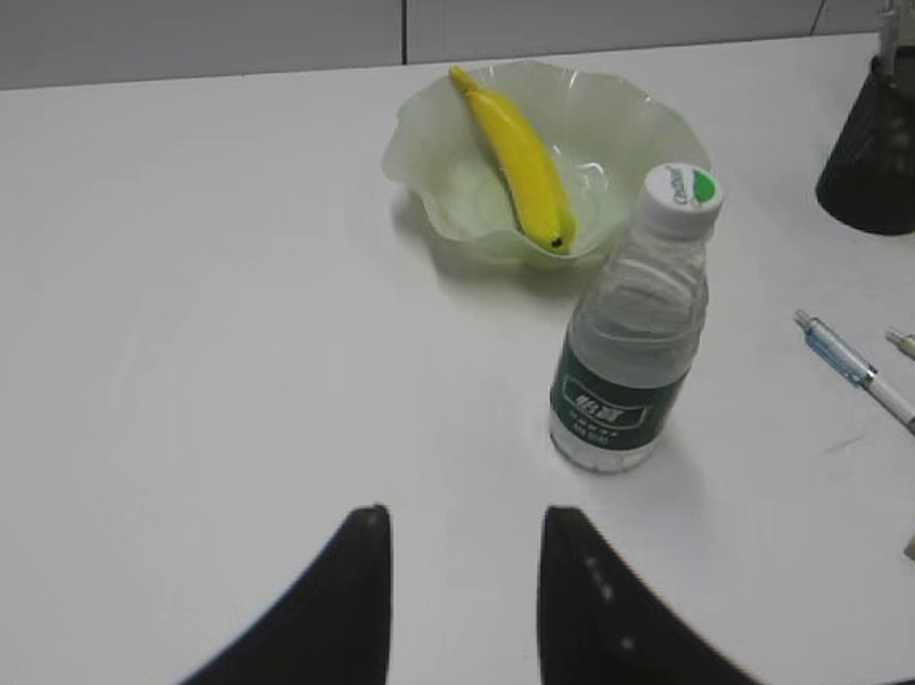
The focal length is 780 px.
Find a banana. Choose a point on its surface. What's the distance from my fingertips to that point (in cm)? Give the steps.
Where the fingertips would meet: at (464, 584), depth ≈ 12.0 cm
Banana: at (536, 191), depth ≈ 49.9 cm
Ahead = object depth − fingertip depth = 49.9 − 12.0 = 37.9 cm
Right of the fingertips ≈ 5.4 cm
Down from the fingertips ≈ -13.8 cm
Straight-line distance = √(ahead² + right² + down²) = √(37.9² + 5.4² + (-13.8)²) = 40.7 cm
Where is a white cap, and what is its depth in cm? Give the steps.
Location: (678, 207)
Edge pixels: (641, 190), (718, 215)
Apparent size = √((718 − 641)² + (215 − 190)²) = 81 px
True size ≈ 3.0 cm
Depth = focal length × true size ÷ apparent size = 780 × 3.0 ÷ 81 = 28.9 cm
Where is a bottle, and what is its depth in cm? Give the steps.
Location: (640, 317)
Edge pixels: (586, 292), (698, 344)
Apparent size = √((698 − 586)² + (344 − 292)²) = 123 px
True size ≈ 5.3 cm
Depth = focal length × true size ÷ apparent size = 780 × 5.3 ÷ 123 = 33.6 cm
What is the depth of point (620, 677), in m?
0.074
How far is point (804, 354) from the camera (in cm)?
47.4
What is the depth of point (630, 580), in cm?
9.5
